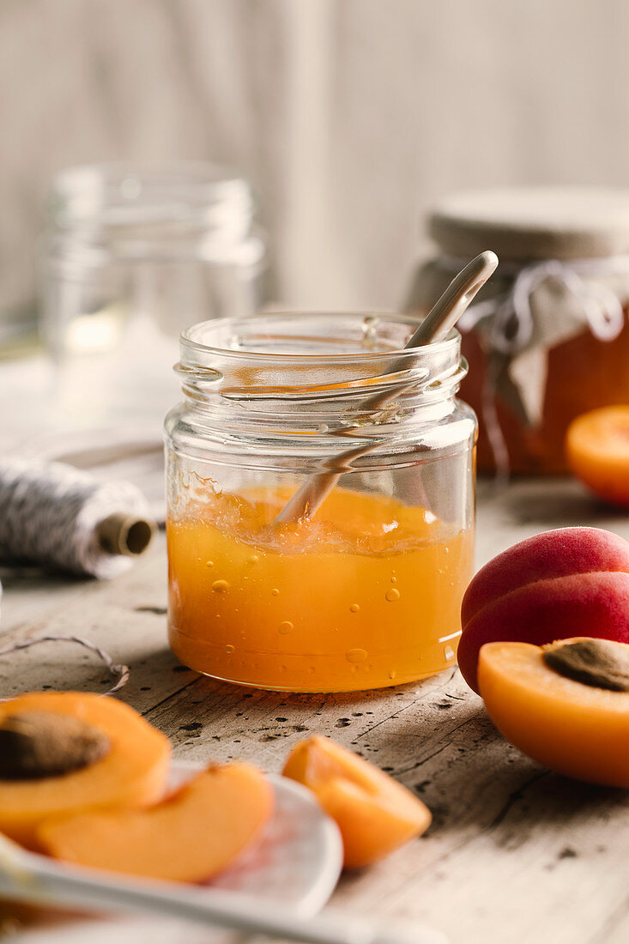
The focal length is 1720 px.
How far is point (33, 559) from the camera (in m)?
0.492
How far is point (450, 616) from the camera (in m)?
0.409
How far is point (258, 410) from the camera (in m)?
0.398
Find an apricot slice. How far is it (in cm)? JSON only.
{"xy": [170, 828], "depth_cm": 31.9}
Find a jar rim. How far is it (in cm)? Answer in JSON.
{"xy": [310, 358], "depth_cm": 38.6}
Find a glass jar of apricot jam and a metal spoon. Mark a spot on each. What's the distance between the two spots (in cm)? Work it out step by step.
Glass jar of apricot jam: at (358, 534), depth ~ 39.7 cm
Metal spoon: at (419, 339), depth ~ 40.3 cm
Difference in the image plane ~ 4.8 cm
Depth difference = 40.3 - 39.7 = 0.6 cm
Total distance = sqrt(difference in the image plane**2 + depth difference**2) = sqrt(4.8**2 + 0.6**2) = 4.8 cm
